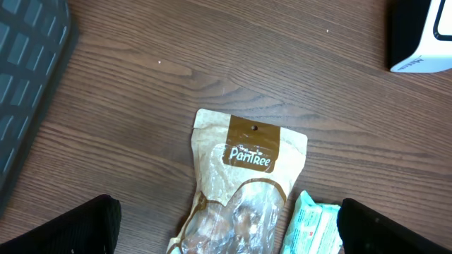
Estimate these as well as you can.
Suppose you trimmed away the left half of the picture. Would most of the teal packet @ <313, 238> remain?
yes
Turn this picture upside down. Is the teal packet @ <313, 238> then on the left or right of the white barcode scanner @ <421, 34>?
right
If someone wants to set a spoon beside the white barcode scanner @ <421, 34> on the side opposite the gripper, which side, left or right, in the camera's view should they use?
right
